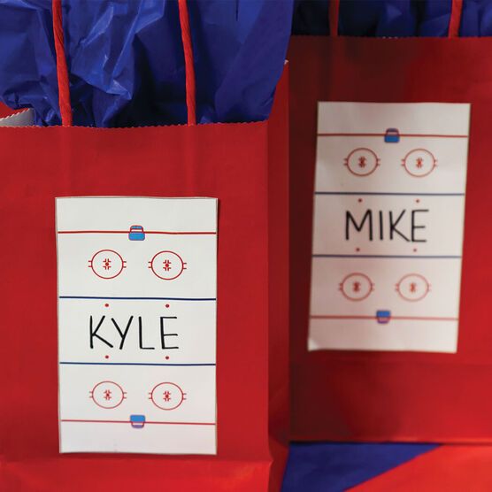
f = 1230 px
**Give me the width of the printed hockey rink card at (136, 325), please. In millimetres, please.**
110

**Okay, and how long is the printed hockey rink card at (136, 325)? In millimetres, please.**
180

